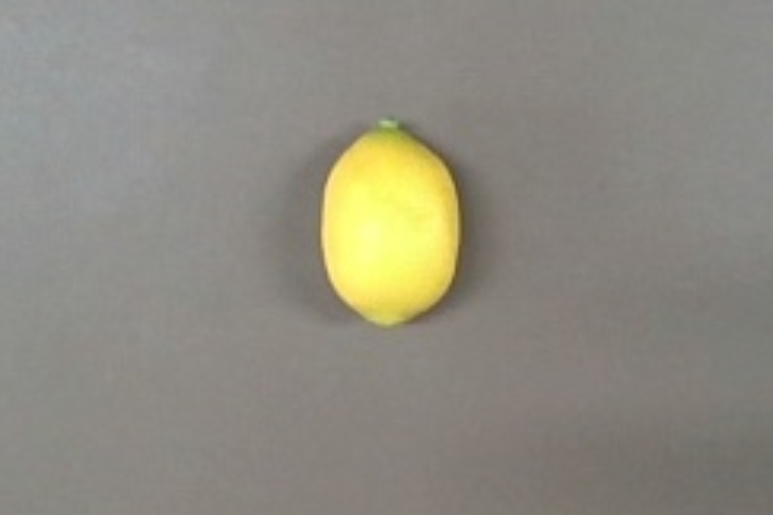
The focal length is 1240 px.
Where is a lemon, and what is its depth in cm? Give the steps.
Pixel: (389, 198)
Edge pixels: (391, 122), (391, 322)
Size in pixels = 322 - 122 = 200 px
Physical size ≈ 9.0 cm
Distance from the camera = focal length · physical size / size in pixels = 1240 · 9.0 / 200 = 55.8 cm
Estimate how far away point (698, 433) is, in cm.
60.7
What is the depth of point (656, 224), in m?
0.597
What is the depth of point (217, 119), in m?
0.591
